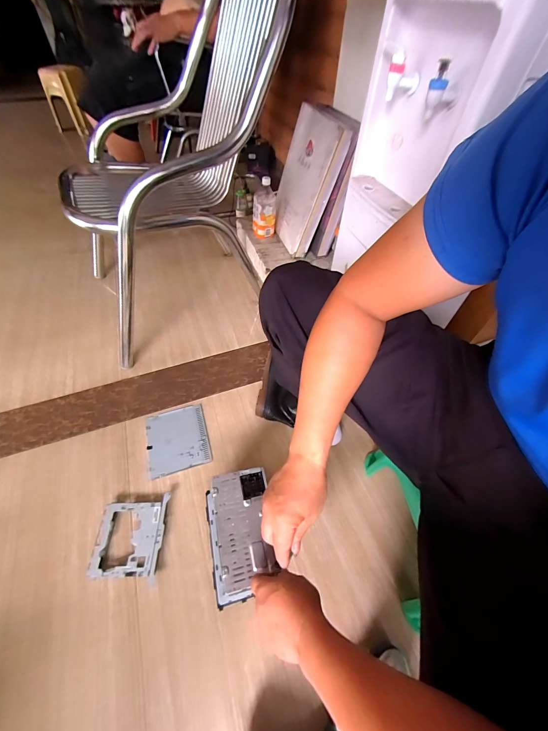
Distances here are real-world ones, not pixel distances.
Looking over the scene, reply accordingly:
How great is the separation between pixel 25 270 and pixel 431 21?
1.37 metres

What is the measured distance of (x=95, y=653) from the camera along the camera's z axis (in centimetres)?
54.4

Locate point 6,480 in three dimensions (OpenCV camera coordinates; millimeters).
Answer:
(-677, 291, 716)

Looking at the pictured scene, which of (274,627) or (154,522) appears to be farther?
(154,522)

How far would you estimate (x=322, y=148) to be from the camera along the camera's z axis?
94.1cm

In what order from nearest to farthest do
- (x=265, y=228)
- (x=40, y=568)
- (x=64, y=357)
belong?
(x=40, y=568) < (x=64, y=357) < (x=265, y=228)

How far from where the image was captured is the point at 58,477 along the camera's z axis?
0.72m

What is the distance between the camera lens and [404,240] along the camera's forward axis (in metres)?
0.29

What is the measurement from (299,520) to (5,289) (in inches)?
52.75

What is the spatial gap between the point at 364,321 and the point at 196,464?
23.01 inches

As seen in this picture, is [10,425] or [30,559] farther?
[10,425]

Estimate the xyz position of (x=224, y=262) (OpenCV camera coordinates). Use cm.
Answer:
(-22.7, -47.0, 131.7)

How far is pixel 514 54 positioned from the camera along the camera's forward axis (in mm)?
362

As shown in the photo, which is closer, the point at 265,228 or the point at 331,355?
the point at 331,355

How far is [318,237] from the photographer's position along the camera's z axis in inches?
44.36

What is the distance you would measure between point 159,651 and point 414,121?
110.8cm

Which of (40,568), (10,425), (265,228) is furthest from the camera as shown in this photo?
(265,228)

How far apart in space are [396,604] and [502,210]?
2.271 feet

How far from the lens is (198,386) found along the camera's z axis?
891 mm

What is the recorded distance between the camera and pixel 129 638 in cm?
55.5

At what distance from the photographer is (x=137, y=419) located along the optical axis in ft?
2.71

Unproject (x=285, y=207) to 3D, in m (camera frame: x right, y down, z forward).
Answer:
(0.043, -0.646, 1.189)

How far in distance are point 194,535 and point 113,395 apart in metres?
0.48
